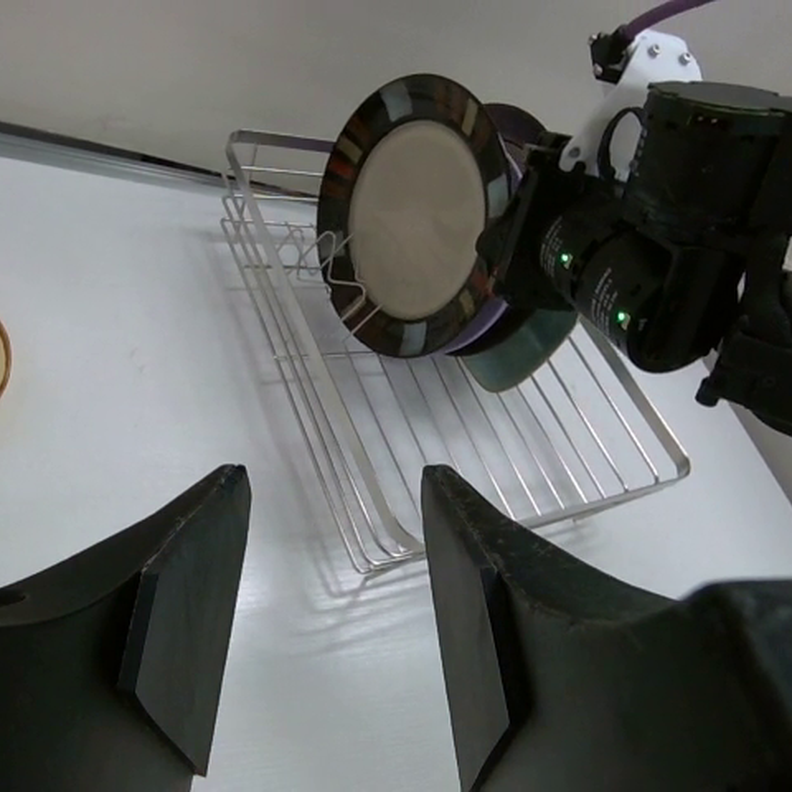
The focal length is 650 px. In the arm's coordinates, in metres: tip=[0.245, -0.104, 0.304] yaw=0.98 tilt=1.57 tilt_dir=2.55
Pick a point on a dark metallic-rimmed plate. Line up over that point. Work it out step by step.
Dark metallic-rimmed plate: pixel (421, 98)
Where the gripper would land: (149, 741)
Gap right in the image: about 0.096 m
Gap up in the image: about 0.419 m
Image right, in the arm's axes = (cos(yaw), sin(yaw)) = (cos(0.98), sin(0.98)) = (0.557, 0.830)
Image up, in the arm's axes = (-sin(yaw), cos(yaw)) = (-0.830, 0.557)
Move = gap right * image right + gap up * image up = 0.096 * (0.557, 0.830) + 0.419 * (-0.830, 0.557) = (-0.294, 0.313) m
New position = tip + move = (0.245, -0.104) + (-0.294, 0.313) = (-0.049, 0.209) m
Distance to move = sqrt((-0.294)^2 + 0.313^2) = 0.429 m
Lined up before the move (within 0.02 m)? 0.429 >= 0.02, so no
